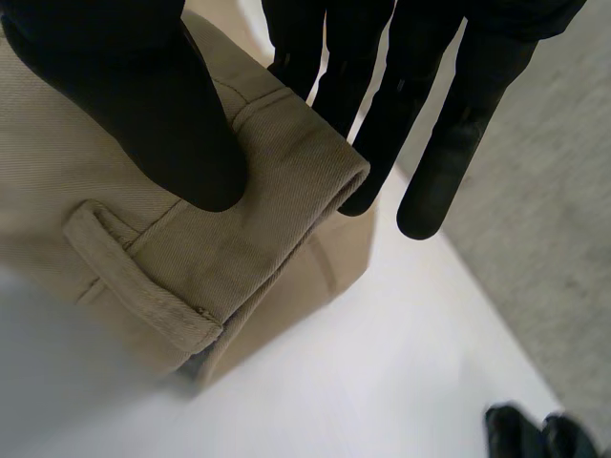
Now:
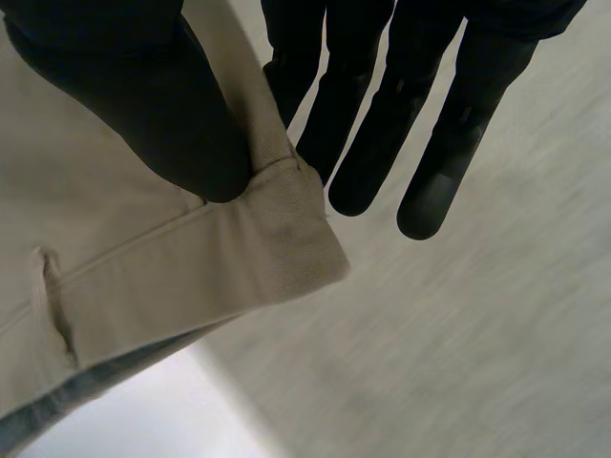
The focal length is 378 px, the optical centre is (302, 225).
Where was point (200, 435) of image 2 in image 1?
[429, 248]
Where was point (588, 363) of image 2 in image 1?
out of view
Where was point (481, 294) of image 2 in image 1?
out of view
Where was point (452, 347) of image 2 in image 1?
out of view
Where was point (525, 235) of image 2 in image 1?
out of view
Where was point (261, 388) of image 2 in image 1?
[481, 222]
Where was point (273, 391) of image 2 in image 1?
[496, 226]
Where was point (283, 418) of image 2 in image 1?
[502, 256]
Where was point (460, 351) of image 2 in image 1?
out of view
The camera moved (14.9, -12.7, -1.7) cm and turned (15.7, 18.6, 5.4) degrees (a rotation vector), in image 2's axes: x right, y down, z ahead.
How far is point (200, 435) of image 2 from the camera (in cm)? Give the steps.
Match in image 1: (429, 248)
Lens distortion: small
Corrected for the turn = (429, 248) rotated by (-15.7, -18.6, -5.4) degrees = (311, 346)
Disparity in x = 311 - 200 = 111 px
Pixels from centre = 311 - 302 = 9 px
Depth = (focal length * move right - pixels from centre * move ahead) / disparity = (378 * 14.9 - 9 * (-1.7)) / 111 = (5632.2 - (-15.3)) / 111 = 5647.5 / 111 = 50.9 cm
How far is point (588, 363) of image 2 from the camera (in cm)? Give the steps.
Match in image 1: out of view, so can't triangulate
Estimated depth ≈ 55.8 cm
